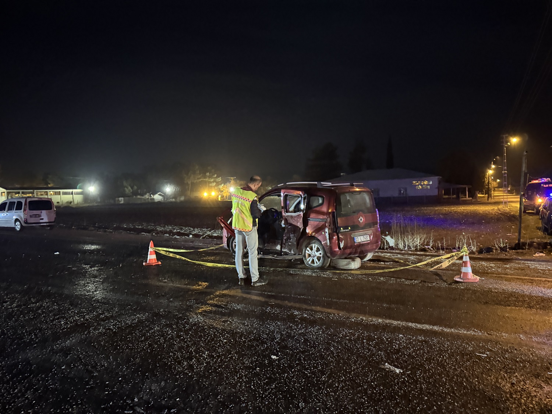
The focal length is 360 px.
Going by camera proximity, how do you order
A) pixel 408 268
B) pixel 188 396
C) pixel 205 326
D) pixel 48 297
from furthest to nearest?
pixel 408 268 → pixel 48 297 → pixel 205 326 → pixel 188 396

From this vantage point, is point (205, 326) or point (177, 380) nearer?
point (177, 380)

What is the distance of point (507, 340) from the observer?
4.07 metres

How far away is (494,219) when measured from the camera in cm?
1944

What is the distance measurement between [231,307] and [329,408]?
2.73 meters

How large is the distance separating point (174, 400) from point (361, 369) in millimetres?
1743

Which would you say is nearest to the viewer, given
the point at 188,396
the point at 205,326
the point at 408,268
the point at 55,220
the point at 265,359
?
the point at 188,396

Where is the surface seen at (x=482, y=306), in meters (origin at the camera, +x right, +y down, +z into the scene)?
(3.02, 1.46, 5.22)

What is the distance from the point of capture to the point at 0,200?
195 feet

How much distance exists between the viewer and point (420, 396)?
118 inches

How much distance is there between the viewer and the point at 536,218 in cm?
1930

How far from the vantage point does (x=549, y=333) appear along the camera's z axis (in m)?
4.24

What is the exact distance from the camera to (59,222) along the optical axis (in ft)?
77.8

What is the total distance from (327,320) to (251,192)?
8.91ft

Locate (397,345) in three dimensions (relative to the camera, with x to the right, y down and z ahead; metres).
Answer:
(1.34, 1.53, 3.95)

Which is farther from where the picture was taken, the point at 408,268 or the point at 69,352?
the point at 408,268

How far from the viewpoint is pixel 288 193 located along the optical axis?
8094 mm

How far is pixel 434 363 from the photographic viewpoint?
354 cm

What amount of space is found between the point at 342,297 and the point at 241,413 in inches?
128

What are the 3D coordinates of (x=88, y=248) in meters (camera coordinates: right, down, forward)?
(-6.28, 1.38, 11.97)

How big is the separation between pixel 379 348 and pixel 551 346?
1.90m

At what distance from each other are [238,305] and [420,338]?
258 centimetres

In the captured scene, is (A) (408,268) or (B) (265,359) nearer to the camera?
(B) (265,359)
